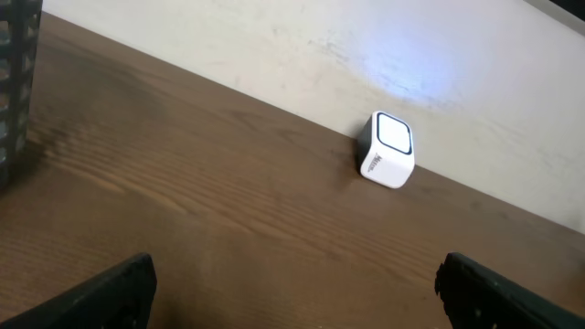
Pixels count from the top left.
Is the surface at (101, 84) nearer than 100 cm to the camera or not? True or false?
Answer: True.
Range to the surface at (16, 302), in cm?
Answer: ~19.1 cm.
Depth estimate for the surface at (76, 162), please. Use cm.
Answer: ~29.8 cm.
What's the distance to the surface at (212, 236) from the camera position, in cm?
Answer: ~29.5 cm.
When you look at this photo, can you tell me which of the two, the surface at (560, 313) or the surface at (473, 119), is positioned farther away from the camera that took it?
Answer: The surface at (473, 119).
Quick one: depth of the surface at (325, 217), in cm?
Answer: ~39.3 cm.
